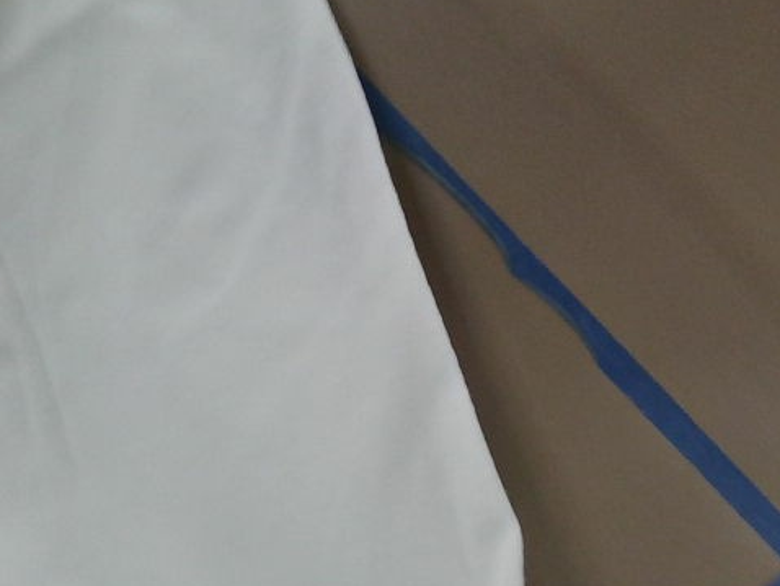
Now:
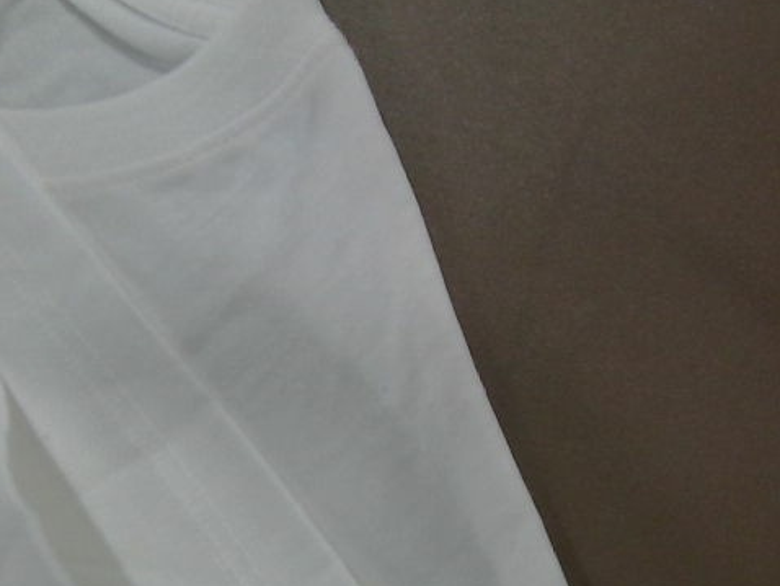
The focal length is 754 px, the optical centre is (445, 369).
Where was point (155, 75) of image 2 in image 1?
out of view
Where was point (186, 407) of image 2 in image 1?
out of view
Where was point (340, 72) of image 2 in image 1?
out of view
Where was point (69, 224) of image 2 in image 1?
out of view
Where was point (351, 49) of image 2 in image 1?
out of view
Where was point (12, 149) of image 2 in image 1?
out of view
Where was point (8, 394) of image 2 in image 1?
out of view
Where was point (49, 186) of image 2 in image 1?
out of view
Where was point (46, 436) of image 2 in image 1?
out of view
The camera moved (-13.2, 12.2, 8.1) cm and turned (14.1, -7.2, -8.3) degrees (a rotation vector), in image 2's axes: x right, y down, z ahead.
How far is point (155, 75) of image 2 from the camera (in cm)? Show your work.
Same point in image 1: out of view, so can't triangulate
Depth by eye ≈ 19.6 cm
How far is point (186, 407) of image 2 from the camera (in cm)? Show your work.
Same point in image 1: out of view, so can't triangulate
Depth by eye ≈ 18.4 cm
